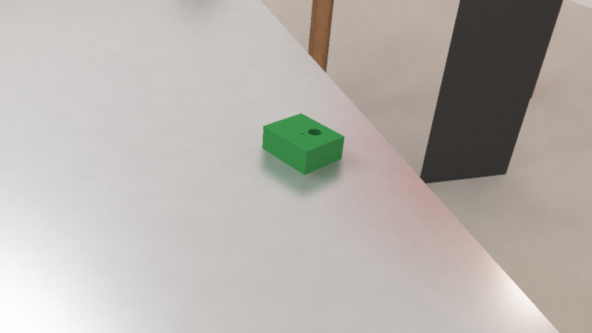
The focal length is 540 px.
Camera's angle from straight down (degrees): 59
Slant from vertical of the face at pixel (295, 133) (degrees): 90
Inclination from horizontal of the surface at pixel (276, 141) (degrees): 90
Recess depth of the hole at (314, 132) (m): 0.01
